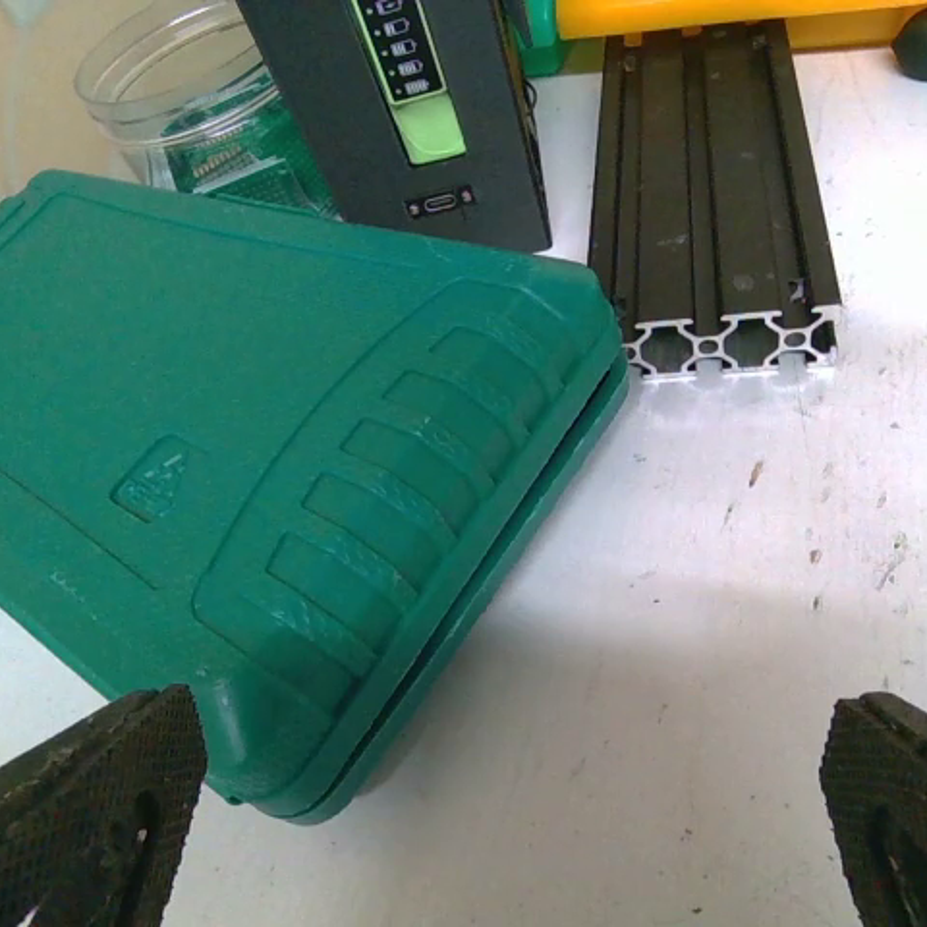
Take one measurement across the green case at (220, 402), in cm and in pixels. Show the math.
Physical span ≈ 11.1 cm
Endpoints: (52, 651), (341, 224)
Span in pixels = √((341 - 52)² + (651 - 224)²) = 516 px
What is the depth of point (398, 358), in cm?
14.9
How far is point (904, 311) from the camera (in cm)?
18.6
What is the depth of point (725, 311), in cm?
17.4
